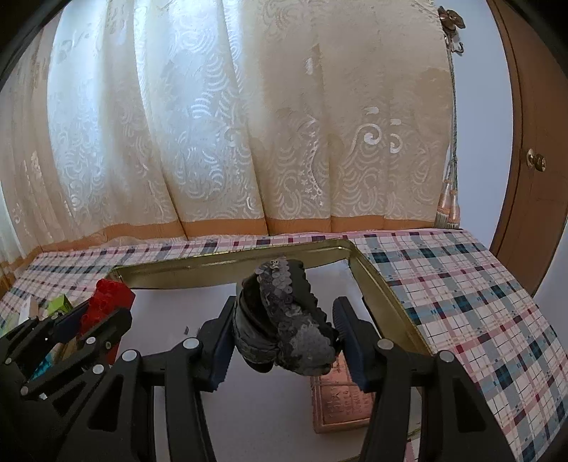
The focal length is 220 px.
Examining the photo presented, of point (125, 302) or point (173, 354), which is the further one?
point (125, 302)

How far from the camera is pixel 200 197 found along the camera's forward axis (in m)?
0.32

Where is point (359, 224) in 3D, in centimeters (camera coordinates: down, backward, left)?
(-3.3, -33.8, -11.8)

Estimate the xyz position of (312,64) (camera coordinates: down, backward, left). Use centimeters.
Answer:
(-22.7, -20.5, -3.3)

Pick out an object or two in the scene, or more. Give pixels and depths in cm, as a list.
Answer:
- copper rectangular tin [339, 405]: 10.9 cm

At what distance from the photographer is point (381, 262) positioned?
27.5 centimetres

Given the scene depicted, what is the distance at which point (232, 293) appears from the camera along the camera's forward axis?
8.99 inches

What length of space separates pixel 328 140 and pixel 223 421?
32.3 cm

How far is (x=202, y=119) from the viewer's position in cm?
24.0

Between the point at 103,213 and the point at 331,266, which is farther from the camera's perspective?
the point at 103,213

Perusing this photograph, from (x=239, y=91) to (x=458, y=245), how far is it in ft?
1.36

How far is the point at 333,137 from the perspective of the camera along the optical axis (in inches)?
10.33

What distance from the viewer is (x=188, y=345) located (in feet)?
0.24

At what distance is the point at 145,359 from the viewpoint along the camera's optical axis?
64 millimetres

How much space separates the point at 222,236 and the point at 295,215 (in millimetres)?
124

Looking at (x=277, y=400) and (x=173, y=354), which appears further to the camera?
(x=277, y=400)

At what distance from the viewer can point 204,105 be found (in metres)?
0.23

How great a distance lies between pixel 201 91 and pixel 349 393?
0.35 m
